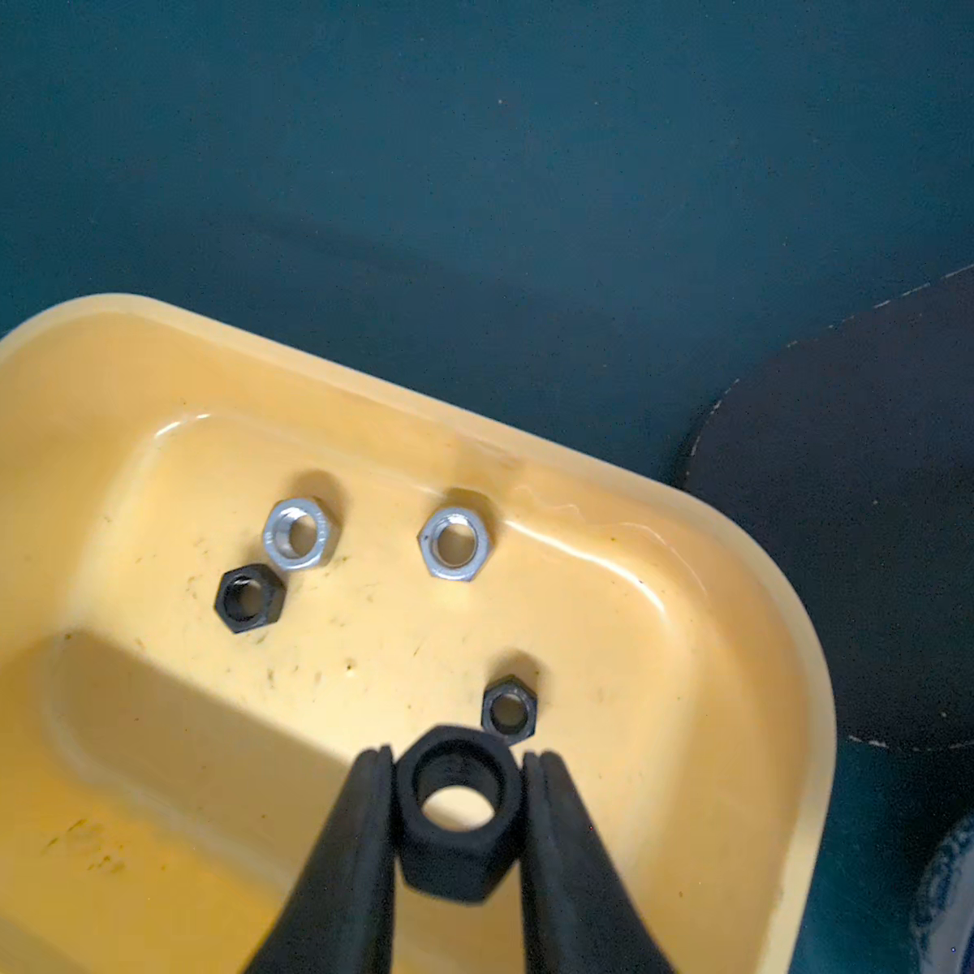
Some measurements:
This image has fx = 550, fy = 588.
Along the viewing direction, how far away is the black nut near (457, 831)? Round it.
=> About 3 inches.
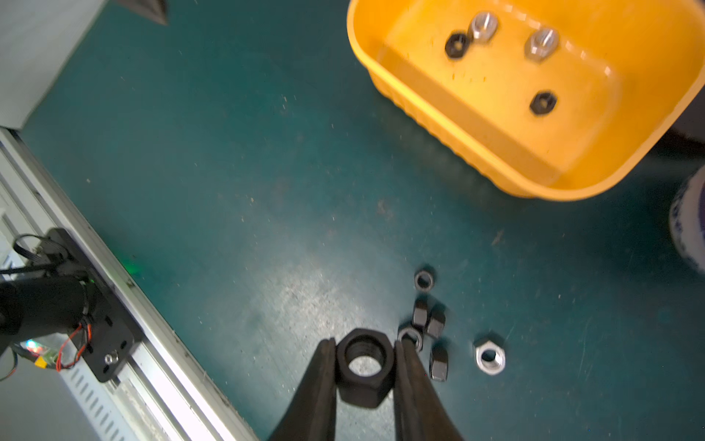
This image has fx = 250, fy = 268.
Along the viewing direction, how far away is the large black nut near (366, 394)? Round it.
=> About 3 inches.
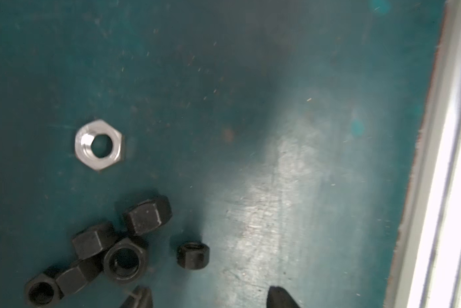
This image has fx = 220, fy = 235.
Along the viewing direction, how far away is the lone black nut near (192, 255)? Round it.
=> About 5 inches.
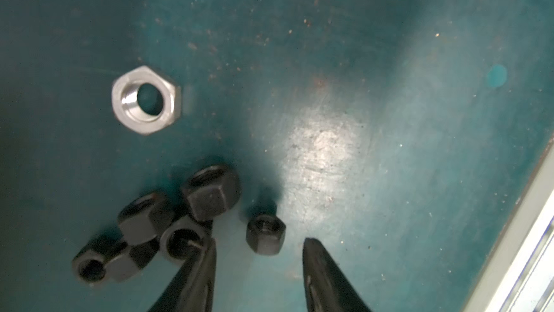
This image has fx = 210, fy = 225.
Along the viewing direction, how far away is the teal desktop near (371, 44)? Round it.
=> About 4 inches.
